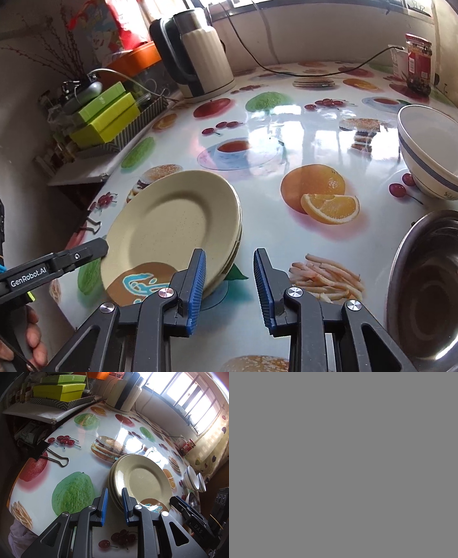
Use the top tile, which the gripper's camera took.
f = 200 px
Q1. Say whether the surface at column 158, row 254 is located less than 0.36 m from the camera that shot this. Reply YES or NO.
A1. YES

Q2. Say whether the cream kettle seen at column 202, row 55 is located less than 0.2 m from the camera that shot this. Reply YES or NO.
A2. NO

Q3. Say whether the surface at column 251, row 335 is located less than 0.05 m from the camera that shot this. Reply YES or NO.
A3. NO

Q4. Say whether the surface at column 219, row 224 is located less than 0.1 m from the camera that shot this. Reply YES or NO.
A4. NO

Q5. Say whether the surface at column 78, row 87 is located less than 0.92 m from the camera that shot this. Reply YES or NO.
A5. YES

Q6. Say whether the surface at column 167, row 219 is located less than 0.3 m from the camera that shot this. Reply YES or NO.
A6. YES

